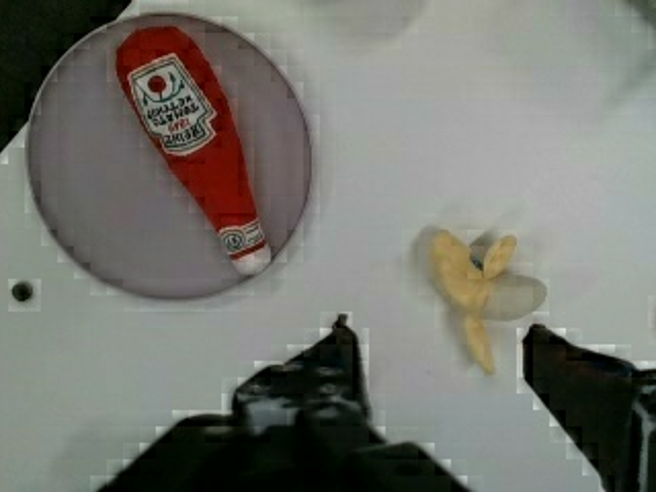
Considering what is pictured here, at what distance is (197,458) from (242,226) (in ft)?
1.442

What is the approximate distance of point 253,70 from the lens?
22.06 inches

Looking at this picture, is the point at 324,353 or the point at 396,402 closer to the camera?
the point at 324,353

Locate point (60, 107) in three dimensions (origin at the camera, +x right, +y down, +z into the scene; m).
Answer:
(-0.220, -0.114, 0.519)

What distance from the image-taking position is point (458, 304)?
0.573m

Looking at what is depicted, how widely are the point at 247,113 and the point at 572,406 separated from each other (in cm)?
45.1

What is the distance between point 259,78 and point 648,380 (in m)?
0.481

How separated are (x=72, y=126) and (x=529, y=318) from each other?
1.422 feet

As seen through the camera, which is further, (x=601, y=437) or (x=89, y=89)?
(x=89, y=89)

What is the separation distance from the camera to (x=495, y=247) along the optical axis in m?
0.577

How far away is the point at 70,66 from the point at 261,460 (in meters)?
0.495

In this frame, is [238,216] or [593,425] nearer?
[593,425]

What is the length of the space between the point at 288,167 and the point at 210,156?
0.077 metres

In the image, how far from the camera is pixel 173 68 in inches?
19.85

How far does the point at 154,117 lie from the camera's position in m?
0.506

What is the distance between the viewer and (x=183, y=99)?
506 mm

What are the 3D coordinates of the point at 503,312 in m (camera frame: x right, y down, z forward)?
(0.158, 0.060, 0.572)

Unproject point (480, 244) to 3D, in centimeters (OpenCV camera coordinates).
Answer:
(14.0, -0.1, 58.2)

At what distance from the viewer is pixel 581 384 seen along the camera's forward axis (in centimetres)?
15.1

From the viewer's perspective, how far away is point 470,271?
22.51 inches

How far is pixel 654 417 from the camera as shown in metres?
0.119
